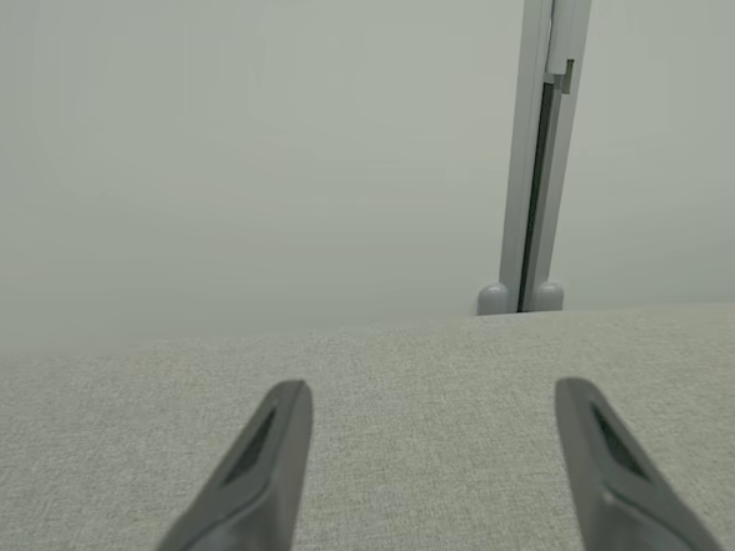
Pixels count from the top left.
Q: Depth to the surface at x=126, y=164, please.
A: 70.2 cm
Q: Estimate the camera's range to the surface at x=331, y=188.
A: 72.6 cm
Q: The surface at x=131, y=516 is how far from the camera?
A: 27.3 cm
